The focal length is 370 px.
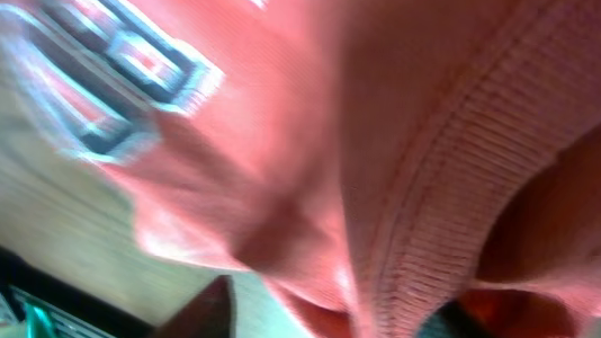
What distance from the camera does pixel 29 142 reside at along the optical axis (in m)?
0.25

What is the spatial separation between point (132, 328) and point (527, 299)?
1.092 feet

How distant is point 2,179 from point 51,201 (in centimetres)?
4.8

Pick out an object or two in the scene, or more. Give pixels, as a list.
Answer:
- red shirt (413,160)

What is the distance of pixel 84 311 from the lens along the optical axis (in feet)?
1.11

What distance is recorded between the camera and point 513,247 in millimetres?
72

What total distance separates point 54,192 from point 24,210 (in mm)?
60

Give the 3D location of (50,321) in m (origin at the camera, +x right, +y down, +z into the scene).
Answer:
(-0.240, 0.147, 0.360)

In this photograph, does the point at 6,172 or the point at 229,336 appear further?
the point at 6,172

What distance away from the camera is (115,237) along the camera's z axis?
266 mm

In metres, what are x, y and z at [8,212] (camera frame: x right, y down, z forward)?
(-0.244, 0.036, 0.315)

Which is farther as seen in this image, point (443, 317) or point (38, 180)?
point (38, 180)

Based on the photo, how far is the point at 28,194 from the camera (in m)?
0.29

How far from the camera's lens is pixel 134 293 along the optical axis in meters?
0.30

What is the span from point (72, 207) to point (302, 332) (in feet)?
0.61

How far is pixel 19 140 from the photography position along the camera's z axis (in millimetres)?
251

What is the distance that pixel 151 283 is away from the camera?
0.921ft

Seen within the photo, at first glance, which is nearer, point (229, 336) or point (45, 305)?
point (229, 336)
